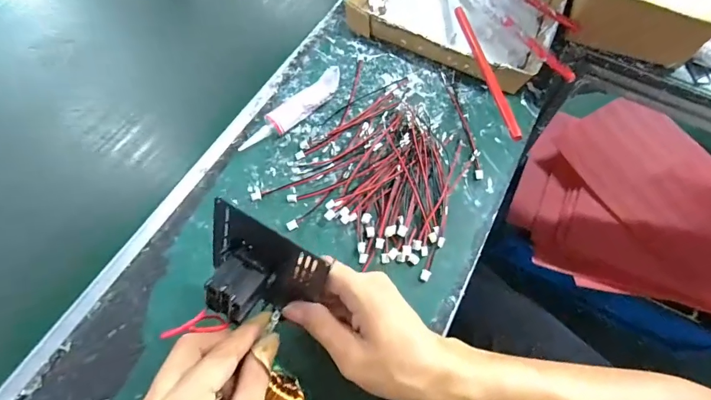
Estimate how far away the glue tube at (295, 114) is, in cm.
39.8
